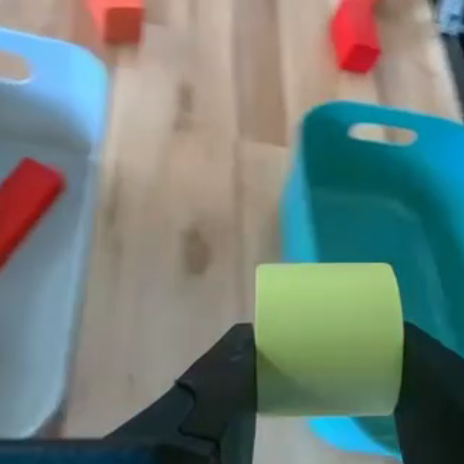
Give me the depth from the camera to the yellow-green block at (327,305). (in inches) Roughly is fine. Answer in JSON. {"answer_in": 4}
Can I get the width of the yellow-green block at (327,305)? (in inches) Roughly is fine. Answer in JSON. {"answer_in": 1}
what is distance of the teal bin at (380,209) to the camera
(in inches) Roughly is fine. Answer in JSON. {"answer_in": 14}
